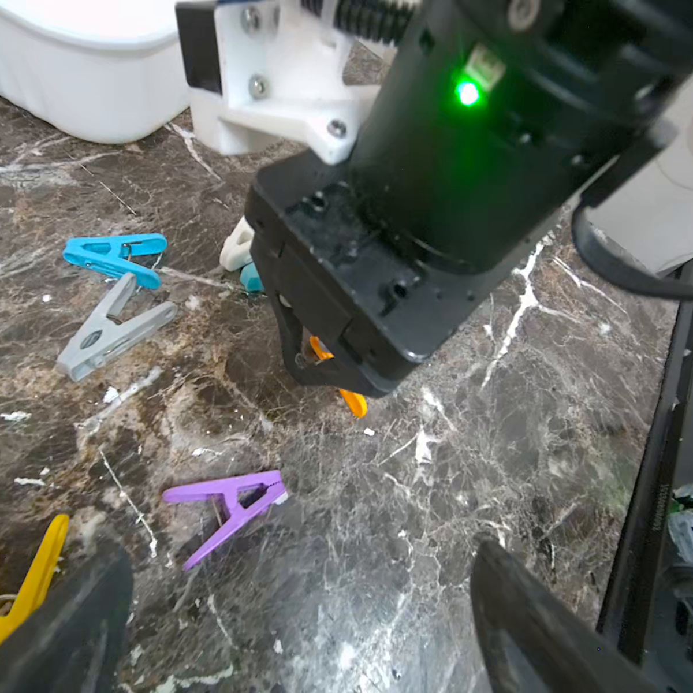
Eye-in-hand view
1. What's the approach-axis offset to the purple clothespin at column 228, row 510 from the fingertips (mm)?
48 millimetres.
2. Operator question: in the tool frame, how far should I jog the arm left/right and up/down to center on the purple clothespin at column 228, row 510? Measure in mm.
28 millimetres to the left, 37 millimetres down.
